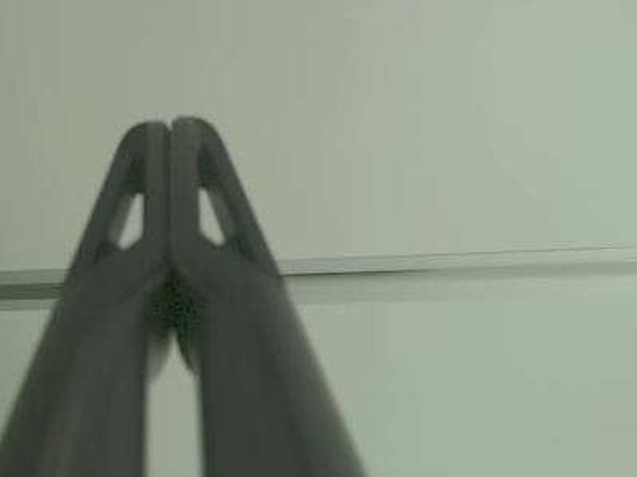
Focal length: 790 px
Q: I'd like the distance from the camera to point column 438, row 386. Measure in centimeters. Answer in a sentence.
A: The depth of point column 438, row 386 is 113.6cm.
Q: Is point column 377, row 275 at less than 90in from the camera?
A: Yes.
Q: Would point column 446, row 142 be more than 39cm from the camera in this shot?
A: Yes.
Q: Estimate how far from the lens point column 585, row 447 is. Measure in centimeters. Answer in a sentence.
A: Point column 585, row 447 is at a depth of 128.2cm.
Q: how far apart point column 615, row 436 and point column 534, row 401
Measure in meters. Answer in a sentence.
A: A string stretched from point column 615, row 436 to point column 534, row 401 would measure 0.169m.
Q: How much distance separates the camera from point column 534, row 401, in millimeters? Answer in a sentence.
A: Point column 534, row 401 is at a depth of 1181mm.
